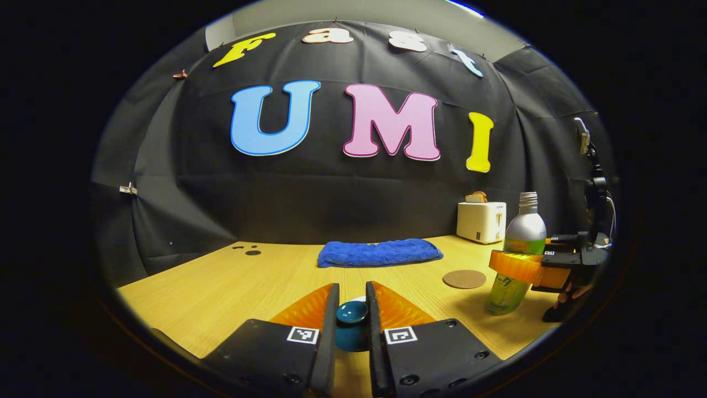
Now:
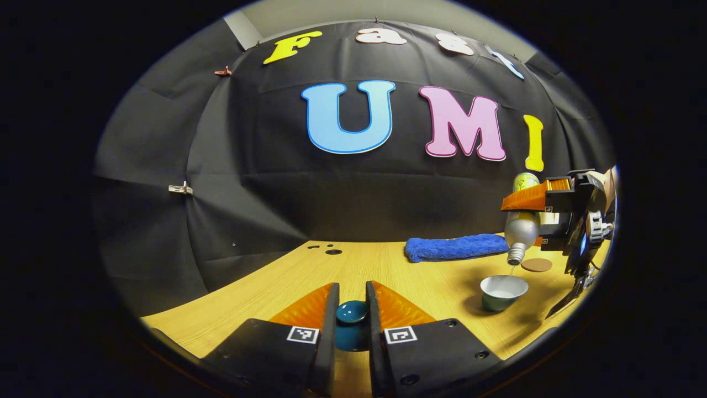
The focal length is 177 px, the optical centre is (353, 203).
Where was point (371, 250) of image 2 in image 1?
[286, 252]
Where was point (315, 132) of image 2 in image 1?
[236, 134]
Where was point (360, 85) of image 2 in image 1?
[285, 86]
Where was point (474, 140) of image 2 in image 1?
[401, 139]
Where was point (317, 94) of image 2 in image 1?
[245, 97]
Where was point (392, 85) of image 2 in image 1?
[317, 84]
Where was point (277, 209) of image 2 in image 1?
[205, 210]
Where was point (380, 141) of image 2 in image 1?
[295, 142]
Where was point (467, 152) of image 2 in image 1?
[391, 152]
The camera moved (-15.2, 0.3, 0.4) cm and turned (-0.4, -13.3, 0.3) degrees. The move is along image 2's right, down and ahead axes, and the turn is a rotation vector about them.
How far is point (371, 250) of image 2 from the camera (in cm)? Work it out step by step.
In image 1: (286, 252)
Lens distortion: too large to triangulate
Estimated depth ≈ 57.5 cm
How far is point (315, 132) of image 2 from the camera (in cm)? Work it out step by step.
In image 1: (236, 134)
Lens distortion: too large to triangulate
Estimated depth ≈ 54.5 cm
